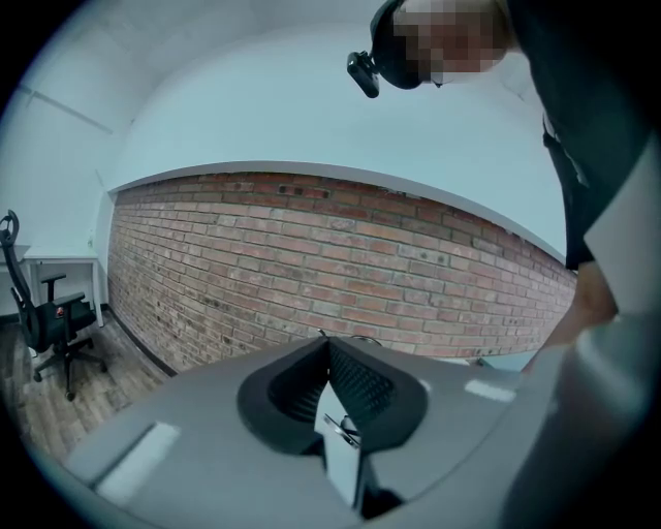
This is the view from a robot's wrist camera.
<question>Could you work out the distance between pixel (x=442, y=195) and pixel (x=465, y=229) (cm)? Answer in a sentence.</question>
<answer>A straight line from pixel (x=442, y=195) to pixel (x=465, y=229) would be 24.8 cm long.</answer>
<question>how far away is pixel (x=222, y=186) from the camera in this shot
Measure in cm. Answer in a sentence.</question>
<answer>Pixel (x=222, y=186) has a depth from the camera of 62.1 cm.</answer>
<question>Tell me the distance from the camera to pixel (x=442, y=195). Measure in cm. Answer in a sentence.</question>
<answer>Measured from the camera, pixel (x=442, y=195) is 42.0 cm away.</answer>
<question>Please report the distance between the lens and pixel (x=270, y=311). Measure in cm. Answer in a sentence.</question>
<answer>The estimated depth of pixel (x=270, y=311) from the camera is 59.2 cm.</answer>
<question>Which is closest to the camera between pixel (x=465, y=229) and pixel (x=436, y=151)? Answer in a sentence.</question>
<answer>Of the two, pixel (x=465, y=229) and pixel (x=436, y=151), the one nearest the camera is pixel (x=436, y=151).</answer>
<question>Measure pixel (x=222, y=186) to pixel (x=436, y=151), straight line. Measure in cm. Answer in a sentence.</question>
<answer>Going straight from pixel (x=222, y=186) to pixel (x=436, y=151) covers 90.6 cm.</answer>
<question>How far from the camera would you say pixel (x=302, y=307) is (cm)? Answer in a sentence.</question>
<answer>The picture puts pixel (x=302, y=307) at a depth of 58.2 cm.</answer>
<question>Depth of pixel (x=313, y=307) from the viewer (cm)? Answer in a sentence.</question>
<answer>Along the camera's viewing axis, pixel (x=313, y=307) is 57.9 cm out.</answer>
